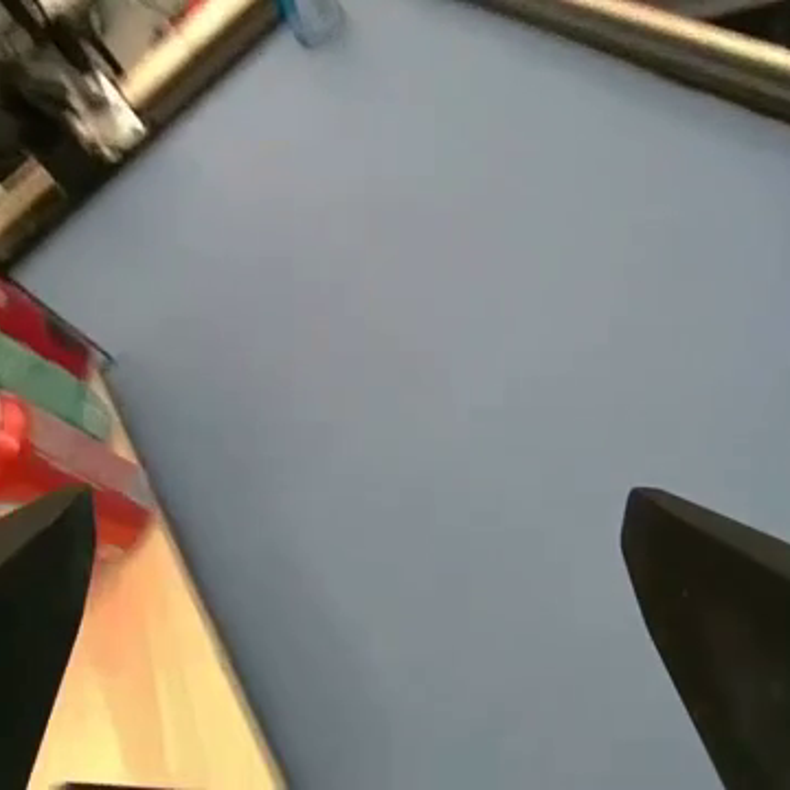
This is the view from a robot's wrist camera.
I want to know the distance between the gripper fingertips and the can at <3, 453>. Give it in cm.
approx. 28.6 cm
